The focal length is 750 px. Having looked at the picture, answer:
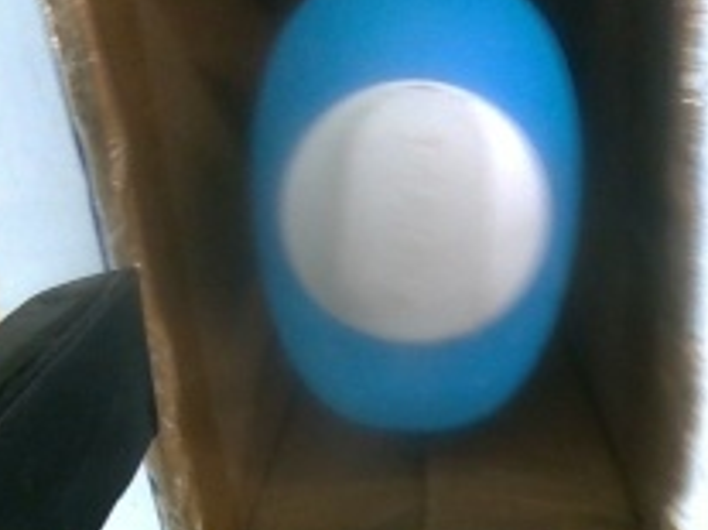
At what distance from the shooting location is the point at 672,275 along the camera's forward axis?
0.122m

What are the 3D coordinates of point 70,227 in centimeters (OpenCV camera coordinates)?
(-11.3, -1.5, 30.4)

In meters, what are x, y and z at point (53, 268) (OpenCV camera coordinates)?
(-0.122, 0.002, 0.310)

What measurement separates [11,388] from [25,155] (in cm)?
25.4

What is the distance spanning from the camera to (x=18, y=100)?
11.55 inches

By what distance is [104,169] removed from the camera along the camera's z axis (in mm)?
123

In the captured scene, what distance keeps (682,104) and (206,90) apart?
108mm

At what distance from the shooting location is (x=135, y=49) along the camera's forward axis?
0.444 feet

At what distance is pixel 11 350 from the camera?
2.99 inches

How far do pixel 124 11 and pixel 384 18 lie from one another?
0.047m

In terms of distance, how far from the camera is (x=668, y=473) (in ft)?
0.438

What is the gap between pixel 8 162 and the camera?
301 millimetres

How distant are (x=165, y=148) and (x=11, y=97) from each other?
0.180m

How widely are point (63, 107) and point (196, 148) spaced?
15.2 cm

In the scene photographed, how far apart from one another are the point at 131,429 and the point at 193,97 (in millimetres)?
92

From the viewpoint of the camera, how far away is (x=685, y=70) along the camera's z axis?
0.362ft

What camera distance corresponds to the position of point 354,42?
0.120 m

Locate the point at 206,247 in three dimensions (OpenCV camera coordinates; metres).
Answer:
(-0.032, -0.004, 0.164)
